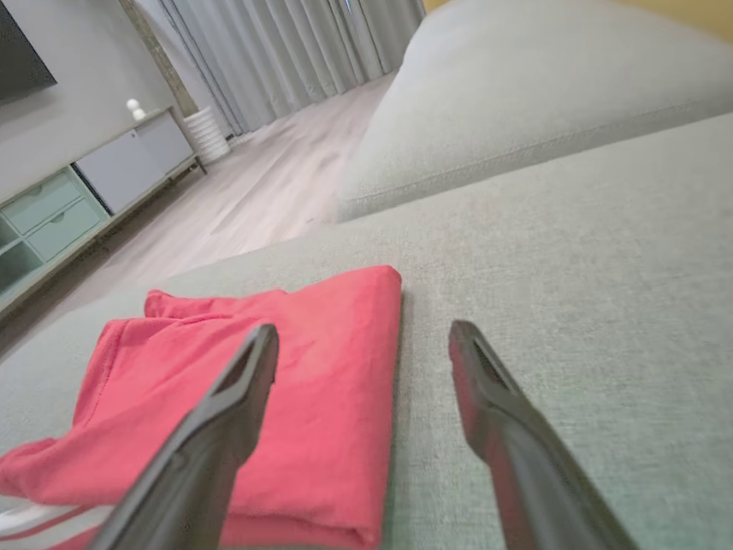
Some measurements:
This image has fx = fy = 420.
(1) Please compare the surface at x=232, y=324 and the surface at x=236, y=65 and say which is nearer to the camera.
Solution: surface at x=232, y=324
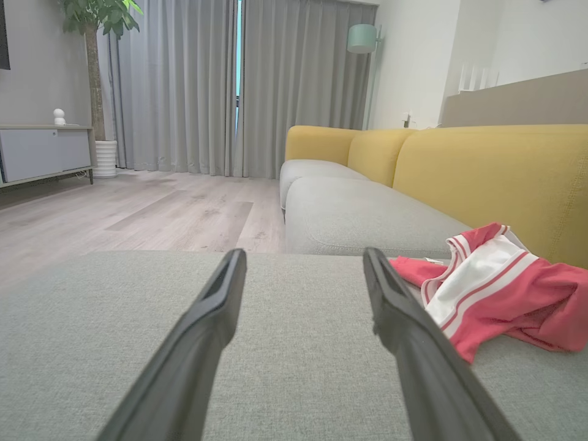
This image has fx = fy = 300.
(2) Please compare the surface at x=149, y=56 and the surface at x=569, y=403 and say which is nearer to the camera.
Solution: surface at x=569, y=403
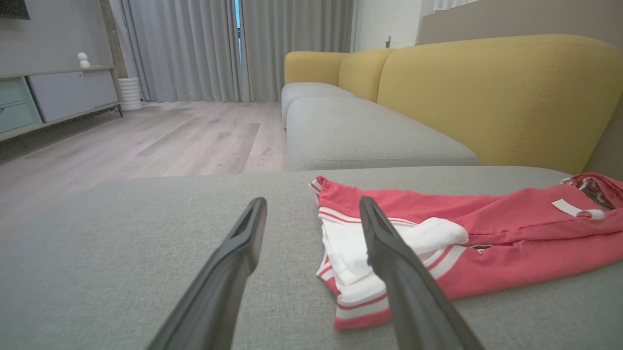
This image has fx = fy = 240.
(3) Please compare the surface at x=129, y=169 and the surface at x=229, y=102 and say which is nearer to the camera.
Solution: surface at x=129, y=169
